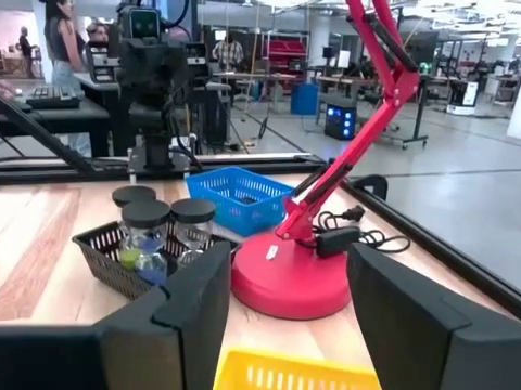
The yellow tray at <252, 369> — how much sideways and how much up or down to line up?
0.6 inches to the left and 5.6 inches down should do it.
The black tray at <129, 282> — how much sideways and how much up or down to line up?
5.5 inches to the left and 5.9 inches down should do it.
If the end effector travels 7.2 inches straight along where it's pointed, does it stop short of the yellow tray at <252, 369>? Yes or no?
no
